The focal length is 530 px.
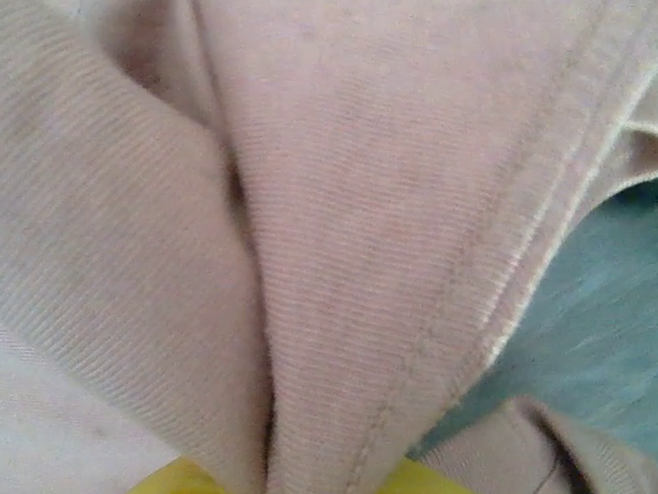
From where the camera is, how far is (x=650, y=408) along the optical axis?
0.185 m

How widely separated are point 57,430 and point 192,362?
0.129 meters

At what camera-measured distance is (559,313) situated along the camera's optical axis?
0.589 feet

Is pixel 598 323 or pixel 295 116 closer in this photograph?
pixel 295 116

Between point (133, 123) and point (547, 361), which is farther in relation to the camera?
point (547, 361)

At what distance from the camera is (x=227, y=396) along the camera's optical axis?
66 mm

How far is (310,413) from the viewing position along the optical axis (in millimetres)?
60

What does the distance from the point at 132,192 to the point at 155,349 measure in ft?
0.065

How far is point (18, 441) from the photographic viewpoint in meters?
0.168

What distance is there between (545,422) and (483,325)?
137mm

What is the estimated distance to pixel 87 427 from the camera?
0.529 feet

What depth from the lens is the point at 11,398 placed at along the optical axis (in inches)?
6.45

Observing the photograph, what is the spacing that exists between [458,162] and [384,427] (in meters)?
0.031

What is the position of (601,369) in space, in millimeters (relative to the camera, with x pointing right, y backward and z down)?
(93, -183, 42)

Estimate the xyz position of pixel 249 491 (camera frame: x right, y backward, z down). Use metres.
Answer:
(-0.011, -0.069, 0.033)

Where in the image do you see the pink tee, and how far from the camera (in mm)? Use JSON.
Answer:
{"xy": [341, 215], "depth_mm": 63}

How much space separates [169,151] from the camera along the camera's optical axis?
2.74 inches
